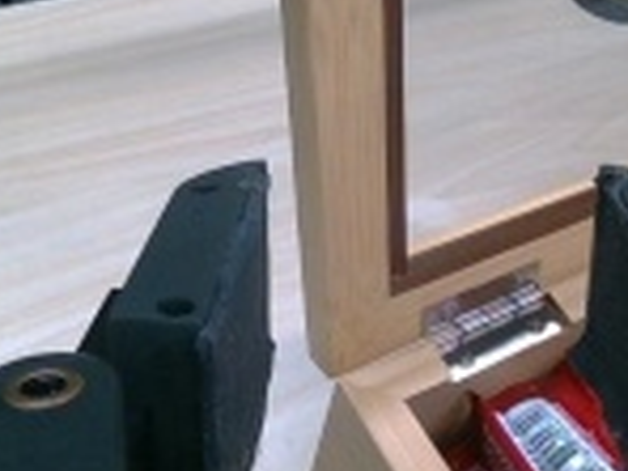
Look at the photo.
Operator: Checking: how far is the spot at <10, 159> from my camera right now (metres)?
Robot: I'd say 0.356m.
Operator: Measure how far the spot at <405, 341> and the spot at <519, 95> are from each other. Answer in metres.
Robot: ~0.068m
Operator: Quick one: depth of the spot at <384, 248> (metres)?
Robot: The depth is 0.217m.
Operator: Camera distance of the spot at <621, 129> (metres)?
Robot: Close to 0.254m.
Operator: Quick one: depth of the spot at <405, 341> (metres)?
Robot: Roughly 0.234m from the viewpoint.
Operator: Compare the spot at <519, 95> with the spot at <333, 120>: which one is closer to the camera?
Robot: The nearer one is the spot at <333, 120>.
